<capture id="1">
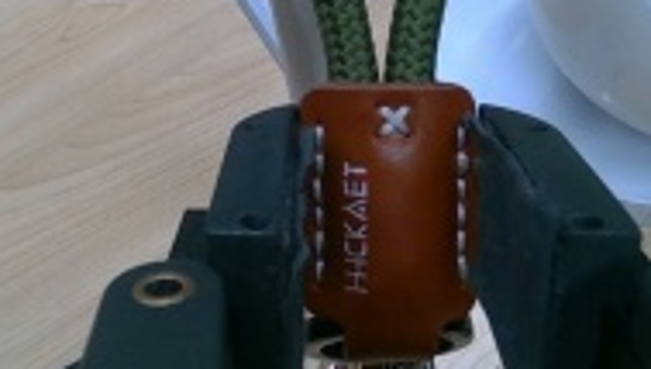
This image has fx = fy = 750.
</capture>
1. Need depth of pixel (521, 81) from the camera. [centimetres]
28.1
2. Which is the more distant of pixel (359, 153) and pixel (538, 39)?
pixel (538, 39)
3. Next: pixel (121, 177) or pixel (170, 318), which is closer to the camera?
pixel (170, 318)
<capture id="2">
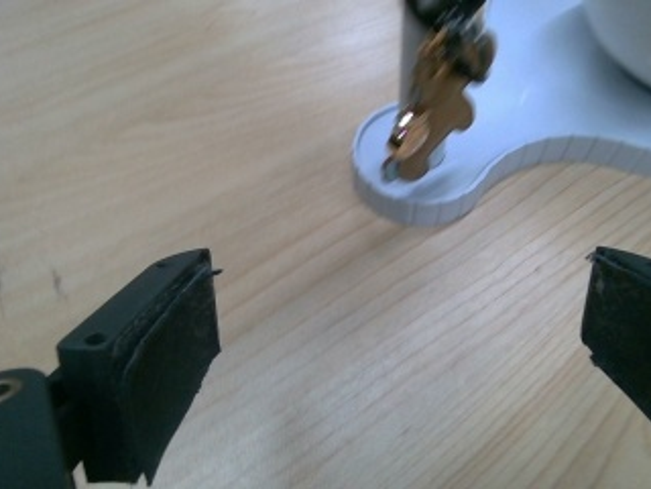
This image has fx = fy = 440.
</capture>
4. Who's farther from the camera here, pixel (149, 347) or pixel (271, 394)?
pixel (271, 394)
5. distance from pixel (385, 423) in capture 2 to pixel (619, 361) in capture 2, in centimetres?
8.0
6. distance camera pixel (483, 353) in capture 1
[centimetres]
24.5
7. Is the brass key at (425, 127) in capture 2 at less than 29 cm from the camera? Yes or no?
yes
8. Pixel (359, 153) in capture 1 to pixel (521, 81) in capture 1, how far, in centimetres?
19.8
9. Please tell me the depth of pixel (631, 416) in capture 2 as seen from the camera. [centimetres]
13.7
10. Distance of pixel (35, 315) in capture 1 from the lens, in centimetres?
26.0
